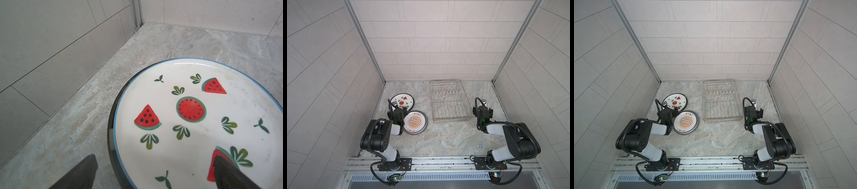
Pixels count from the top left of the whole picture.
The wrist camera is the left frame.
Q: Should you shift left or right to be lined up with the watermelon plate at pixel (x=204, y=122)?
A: right
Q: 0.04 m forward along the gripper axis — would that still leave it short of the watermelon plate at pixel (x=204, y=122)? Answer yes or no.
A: Yes.
